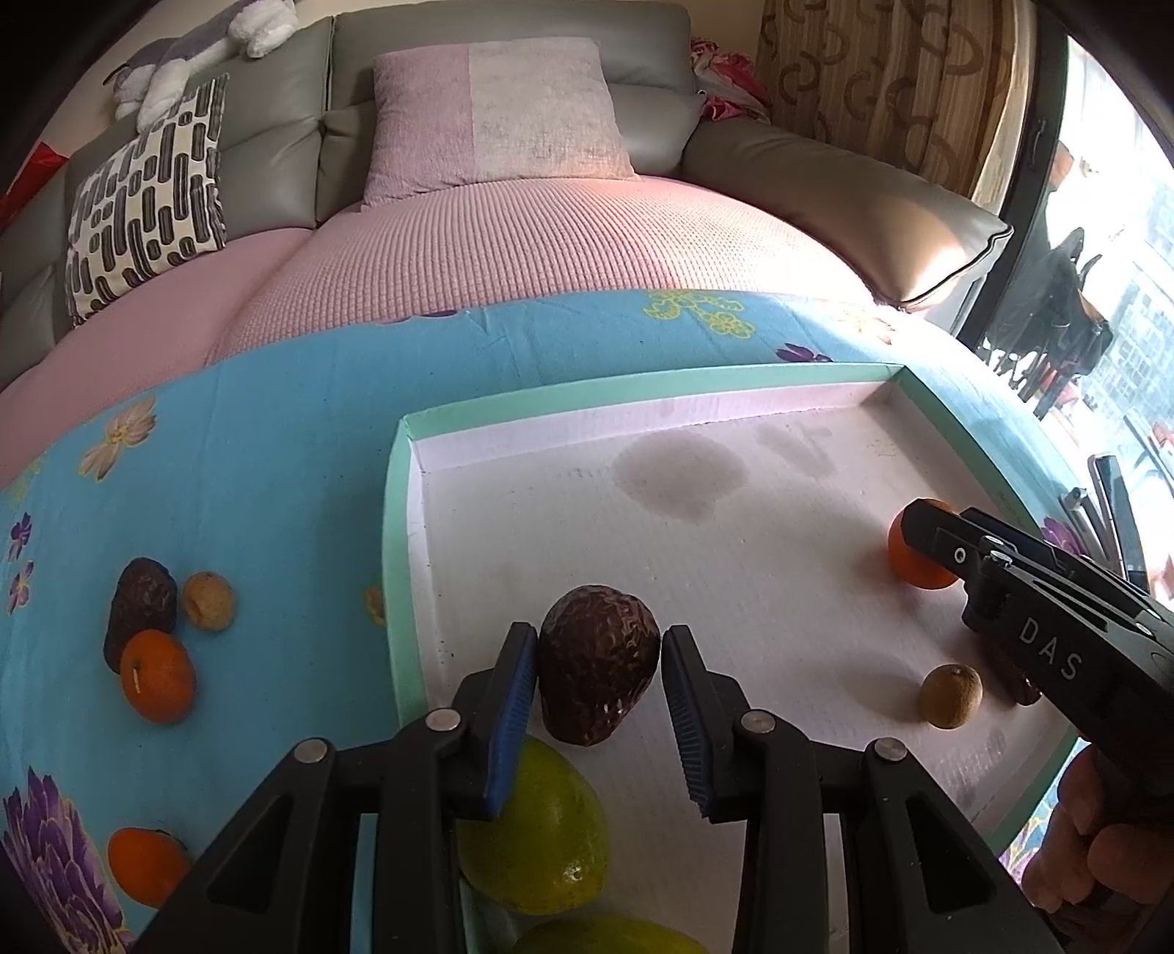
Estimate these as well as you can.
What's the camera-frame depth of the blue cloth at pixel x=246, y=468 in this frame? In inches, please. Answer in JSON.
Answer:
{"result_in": 6.9}
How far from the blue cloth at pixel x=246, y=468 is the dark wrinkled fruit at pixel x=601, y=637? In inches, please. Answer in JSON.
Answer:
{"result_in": 7.8}
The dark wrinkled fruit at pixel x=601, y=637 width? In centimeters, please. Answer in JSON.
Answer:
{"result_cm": 3.0}
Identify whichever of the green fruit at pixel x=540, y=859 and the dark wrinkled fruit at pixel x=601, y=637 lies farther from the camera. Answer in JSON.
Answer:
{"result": "dark wrinkled fruit"}
